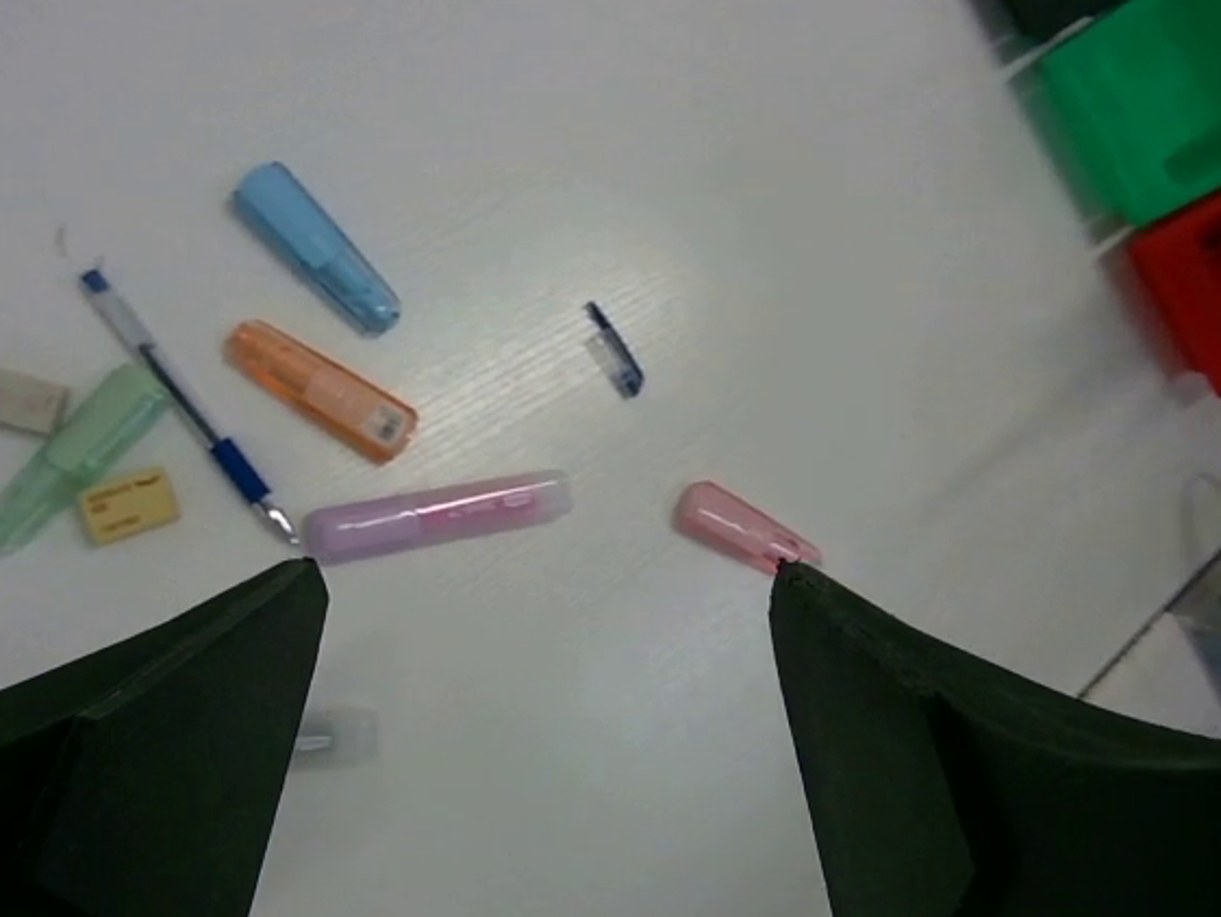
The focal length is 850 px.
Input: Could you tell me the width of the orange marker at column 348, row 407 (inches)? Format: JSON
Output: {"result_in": 1.0}
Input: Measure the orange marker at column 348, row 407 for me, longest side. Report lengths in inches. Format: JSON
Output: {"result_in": 3.3}
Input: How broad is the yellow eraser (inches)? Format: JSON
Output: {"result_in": 0.8}
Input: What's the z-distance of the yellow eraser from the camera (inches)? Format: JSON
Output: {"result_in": 13.0}
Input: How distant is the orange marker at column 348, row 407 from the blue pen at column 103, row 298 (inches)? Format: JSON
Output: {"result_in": 4.2}
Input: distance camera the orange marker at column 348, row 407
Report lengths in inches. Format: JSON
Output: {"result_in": 14.3}
